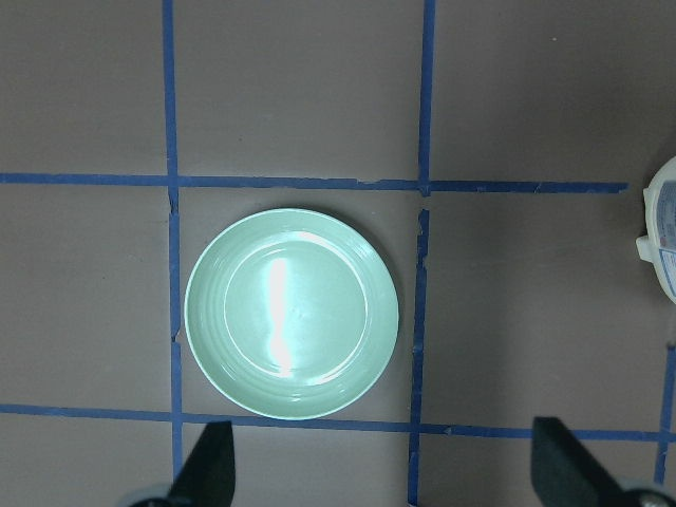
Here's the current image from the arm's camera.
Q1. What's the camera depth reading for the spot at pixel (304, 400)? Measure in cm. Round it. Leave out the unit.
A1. 49

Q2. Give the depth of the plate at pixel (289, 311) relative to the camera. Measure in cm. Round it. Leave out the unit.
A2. 48

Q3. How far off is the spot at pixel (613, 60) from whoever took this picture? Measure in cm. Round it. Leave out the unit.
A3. 44

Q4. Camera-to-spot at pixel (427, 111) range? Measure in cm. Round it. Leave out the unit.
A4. 45

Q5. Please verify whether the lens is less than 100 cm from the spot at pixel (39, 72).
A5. Yes.

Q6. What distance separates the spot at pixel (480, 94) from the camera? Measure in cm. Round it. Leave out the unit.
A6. 45

